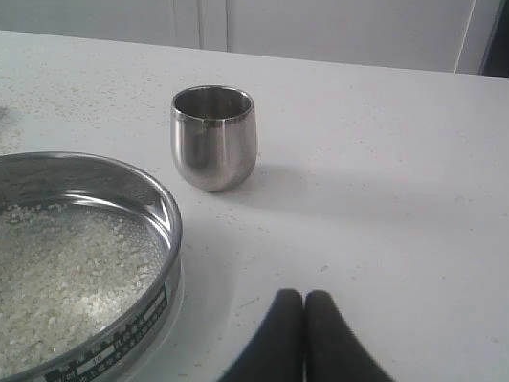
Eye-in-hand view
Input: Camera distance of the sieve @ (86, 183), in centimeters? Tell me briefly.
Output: Looking through the camera, the sieve @ (86, 183) is about 37.4 cm away.
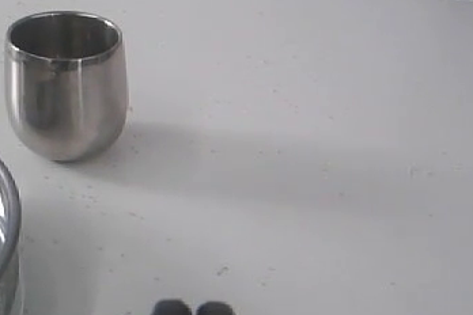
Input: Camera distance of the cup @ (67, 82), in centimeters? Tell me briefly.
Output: Looking through the camera, the cup @ (67, 82) is about 36.6 cm away.
